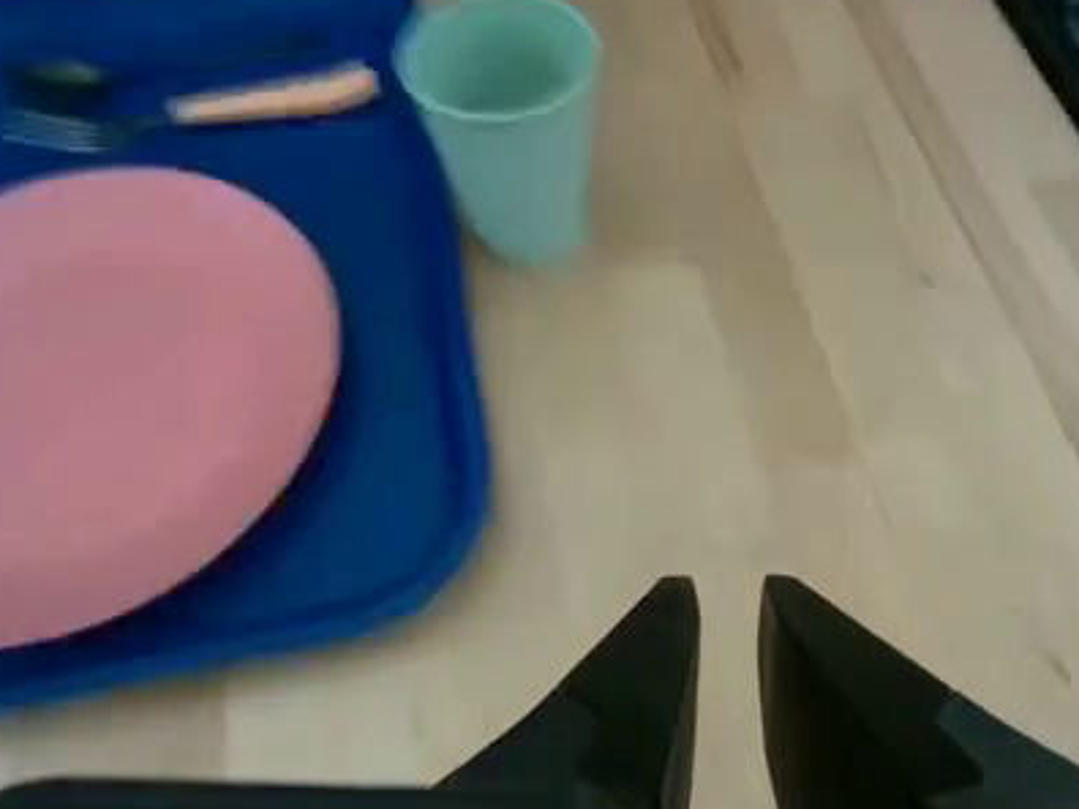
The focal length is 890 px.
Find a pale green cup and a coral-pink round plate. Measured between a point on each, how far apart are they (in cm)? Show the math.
Pale green cup: pixel (499, 53), depth ~ 41.1 cm
Coral-pink round plate: pixel (50, 396), depth ~ 41.9 cm
Gap in the image plane ~ 27.0 cm
Depth gap = 41.9 - 41.1 = 0.8 cm
Distance = sqrt(gap in the image plane**2 + depth gap**2) = sqrt(27.0**2 + 0.8**2) = 27.0 cm
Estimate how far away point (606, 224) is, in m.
0.478
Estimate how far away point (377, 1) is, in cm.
54.7
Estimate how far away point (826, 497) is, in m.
0.399
